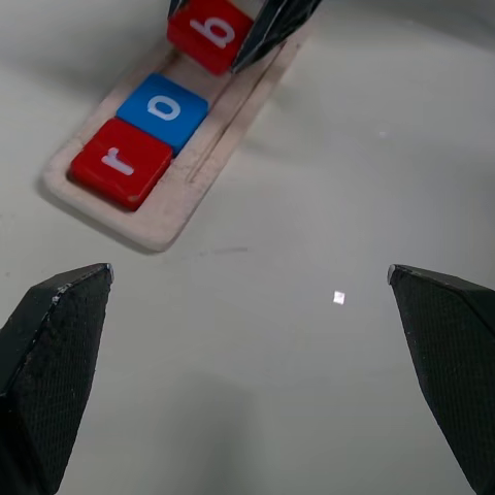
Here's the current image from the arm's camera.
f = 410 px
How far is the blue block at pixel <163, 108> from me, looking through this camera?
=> About 17.2 centimeters.
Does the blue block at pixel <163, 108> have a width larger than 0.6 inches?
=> Yes.
